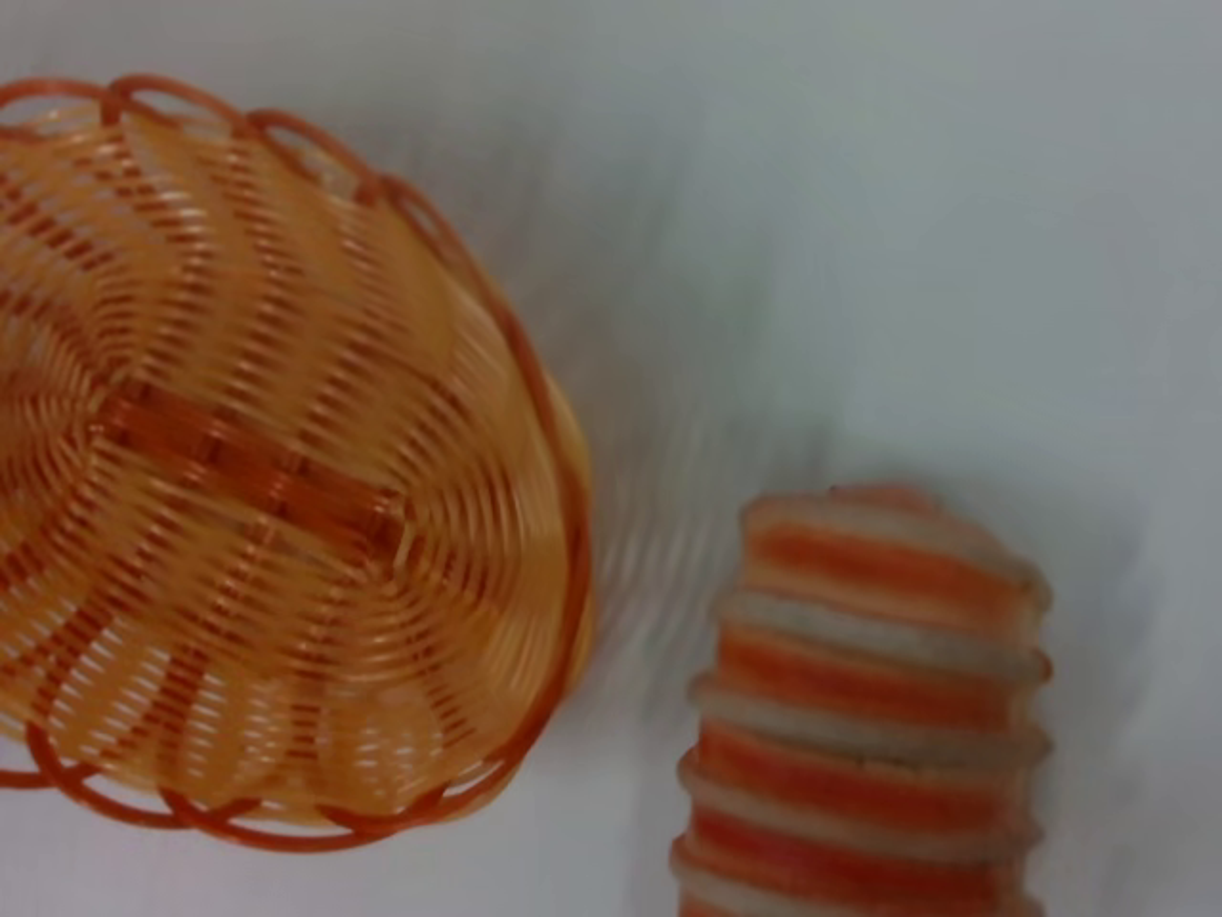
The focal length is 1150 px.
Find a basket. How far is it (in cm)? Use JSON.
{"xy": [298, 619], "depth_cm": 24.7}
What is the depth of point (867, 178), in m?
0.23
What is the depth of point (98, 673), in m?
0.24
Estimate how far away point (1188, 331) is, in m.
0.22
